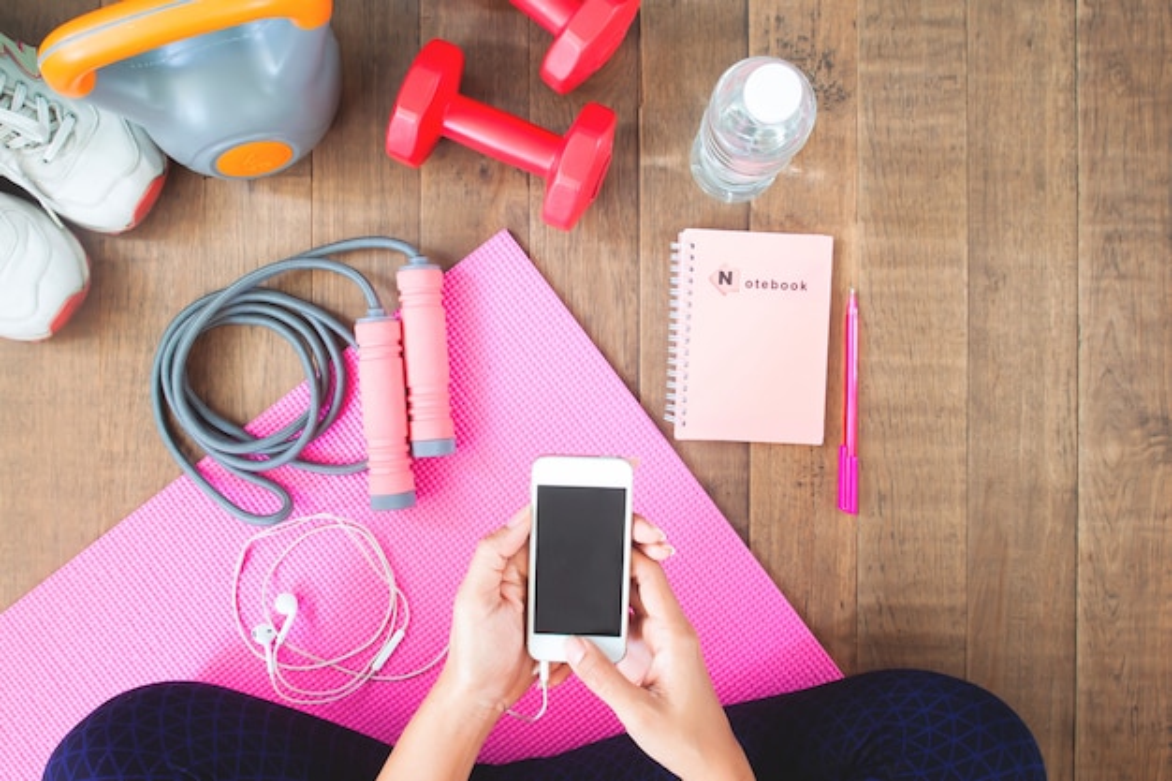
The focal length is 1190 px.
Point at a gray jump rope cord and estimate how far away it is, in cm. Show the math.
Location: (307, 349)
Endpoints: (199, 484), (345, 240)
Size in pixels = √((345 − 199)² + (484 − 240)²) = 284 px
Actual size ≈ 19.4 cm
Depth = focal length × actual size / size in pixels = 1190 × 19.4 / 284 = 81.3 cm
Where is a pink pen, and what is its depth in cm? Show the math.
Location: (850, 412)
Endpoints: (849, 512), (852, 289)
Size in pixels = √((852 − 849)² + (512 − 289)²) = 223 px
Actual size ≈ 15.7 cm
Depth = focal length × actual size / size in pixels = 1190 × 15.7 / 223 = 83.8 cm
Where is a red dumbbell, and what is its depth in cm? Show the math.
Location: (500, 133)
Endpoints: (399, 92), (603, 176)
Size in pixels = √((603 − 399)² + (176 − 92)²) = 221 px
Actual size ≈ 14.7 cm
Depth = focal length × actual size / size in pixels = 1190 × 14.7 / 221 = 79.2 cm
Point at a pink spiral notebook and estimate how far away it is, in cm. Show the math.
Location: (749, 336)
Endpoints: (747, 441), (751, 231)
Size in pixels = √((751 − 747)² + (441 − 231)²) = 210 px
Actual size ≈ 14.8 cm
Depth = focal length × actual size / size in pixels = 1190 × 14.8 / 210 = 83.9 cm
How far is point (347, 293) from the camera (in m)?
0.832
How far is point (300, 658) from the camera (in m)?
0.817
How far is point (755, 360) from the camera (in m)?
0.837
